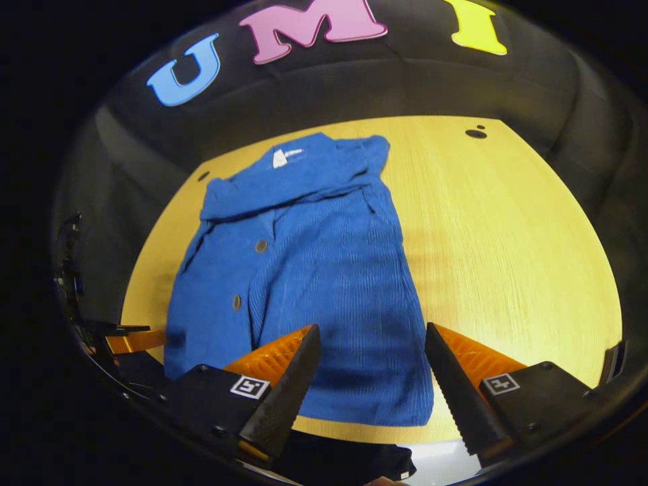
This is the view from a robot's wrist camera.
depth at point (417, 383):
15 cm
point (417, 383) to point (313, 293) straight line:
16 cm
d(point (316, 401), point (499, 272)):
26 cm
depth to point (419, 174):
33 cm
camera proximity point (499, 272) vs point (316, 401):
point (316, 401)
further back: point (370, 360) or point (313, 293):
point (313, 293)
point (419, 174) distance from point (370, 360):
33 cm
